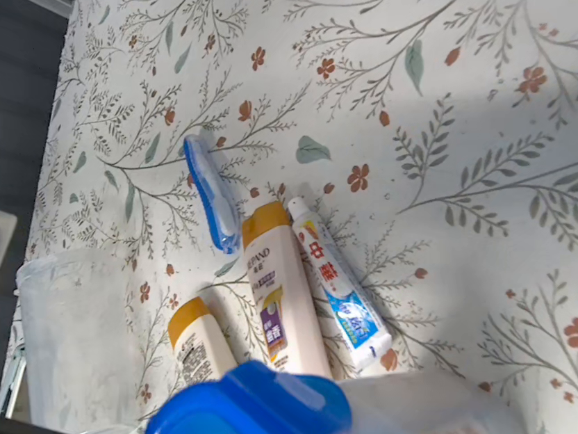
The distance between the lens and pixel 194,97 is 42.5 cm.
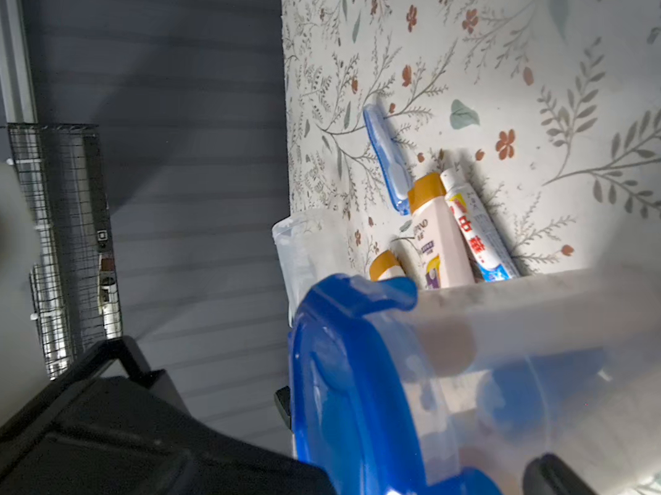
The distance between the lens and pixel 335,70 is 48.1 cm.
